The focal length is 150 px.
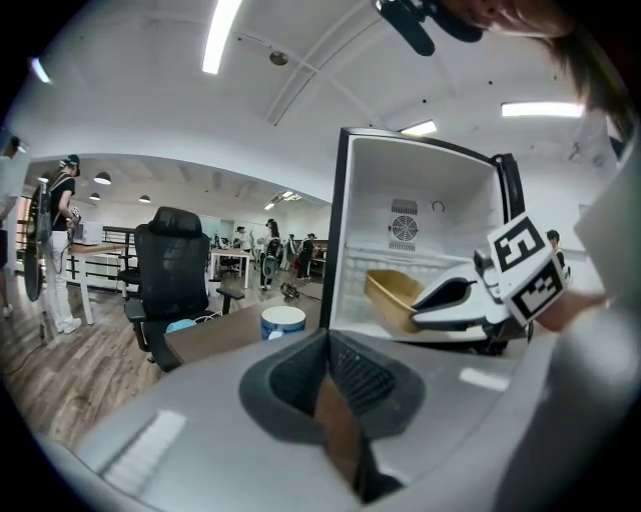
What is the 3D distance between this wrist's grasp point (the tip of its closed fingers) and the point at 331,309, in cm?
18.3

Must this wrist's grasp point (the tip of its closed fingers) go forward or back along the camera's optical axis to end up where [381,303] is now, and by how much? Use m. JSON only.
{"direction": "forward", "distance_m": 0.148}

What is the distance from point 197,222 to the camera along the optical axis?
33.95 inches

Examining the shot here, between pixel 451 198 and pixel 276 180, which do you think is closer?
pixel 451 198

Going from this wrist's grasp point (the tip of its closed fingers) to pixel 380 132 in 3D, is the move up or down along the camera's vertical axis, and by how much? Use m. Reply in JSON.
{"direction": "up", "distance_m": 0.325}

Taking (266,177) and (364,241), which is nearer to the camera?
(364,241)

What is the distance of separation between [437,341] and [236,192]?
5.49 metres

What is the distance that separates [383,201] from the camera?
47.0 cm

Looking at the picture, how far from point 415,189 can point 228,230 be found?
5052 millimetres

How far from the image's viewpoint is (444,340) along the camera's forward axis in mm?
244

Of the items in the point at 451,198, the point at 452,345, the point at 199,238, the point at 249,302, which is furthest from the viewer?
the point at 249,302

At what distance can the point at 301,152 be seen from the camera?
2876 mm

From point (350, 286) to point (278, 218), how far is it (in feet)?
15.48

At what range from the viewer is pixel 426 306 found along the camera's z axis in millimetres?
193

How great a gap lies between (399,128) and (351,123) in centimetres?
89.3

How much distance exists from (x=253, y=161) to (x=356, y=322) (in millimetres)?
2986

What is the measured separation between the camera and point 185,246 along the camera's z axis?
806 millimetres

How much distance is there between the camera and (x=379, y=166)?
1.170 ft

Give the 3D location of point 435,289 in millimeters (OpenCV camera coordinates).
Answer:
(167, 52, 193)

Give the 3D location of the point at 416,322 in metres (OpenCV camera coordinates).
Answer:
(0.130, 0.095, 0.183)

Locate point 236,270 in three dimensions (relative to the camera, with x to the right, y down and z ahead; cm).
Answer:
(-239.0, 42.8, 383.9)

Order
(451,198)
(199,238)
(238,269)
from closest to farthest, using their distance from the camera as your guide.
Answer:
(451,198) → (199,238) → (238,269)

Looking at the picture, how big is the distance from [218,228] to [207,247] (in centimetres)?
392.8

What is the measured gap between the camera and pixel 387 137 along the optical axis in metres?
0.27

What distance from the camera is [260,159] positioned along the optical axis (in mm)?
2374

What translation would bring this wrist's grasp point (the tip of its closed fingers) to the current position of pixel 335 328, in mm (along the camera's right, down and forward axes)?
(15, 93, 174)

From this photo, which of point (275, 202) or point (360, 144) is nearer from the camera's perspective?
point (360, 144)
